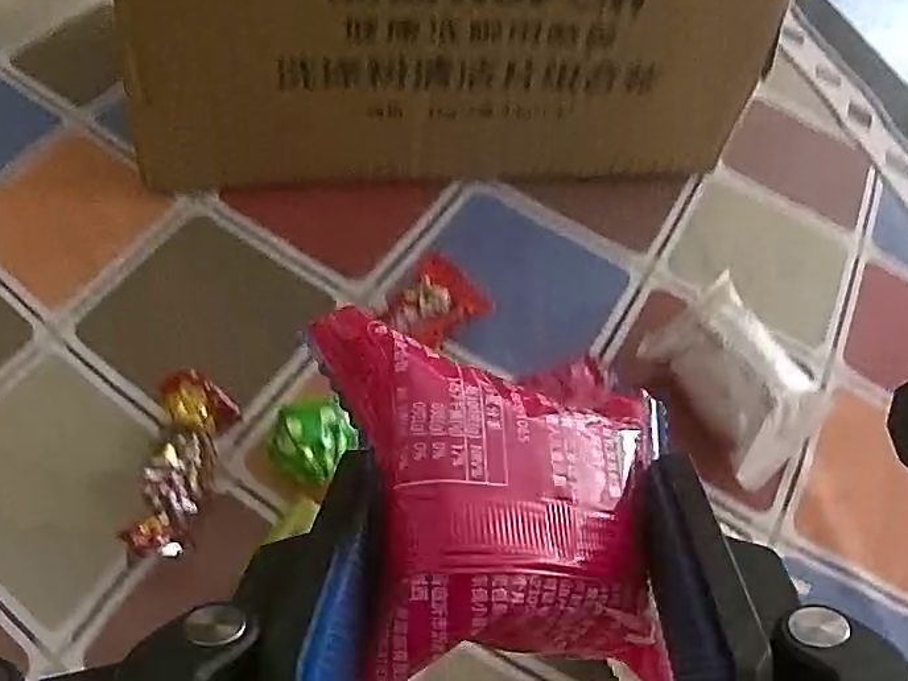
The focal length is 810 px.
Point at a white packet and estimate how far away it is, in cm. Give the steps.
Pixel: (737, 376)
Edges: (699, 417), (783, 347)
Apparent size = √((783 - 699)² + (417 - 347)²) = 109 px
Real size ≈ 3.4 cm
Distance = focal length × real size / apparent size = 810 × 3.4 / 109 = 25.3 cm
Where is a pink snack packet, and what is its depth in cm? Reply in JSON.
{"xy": [512, 508], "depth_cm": 10.2}
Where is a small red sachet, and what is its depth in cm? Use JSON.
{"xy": [440, 297], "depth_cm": 25.1}
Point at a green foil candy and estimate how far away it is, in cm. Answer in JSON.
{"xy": [314, 438], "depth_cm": 20.4}
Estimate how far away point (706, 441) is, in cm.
24.9
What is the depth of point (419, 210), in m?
0.29
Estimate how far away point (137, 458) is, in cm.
21.2
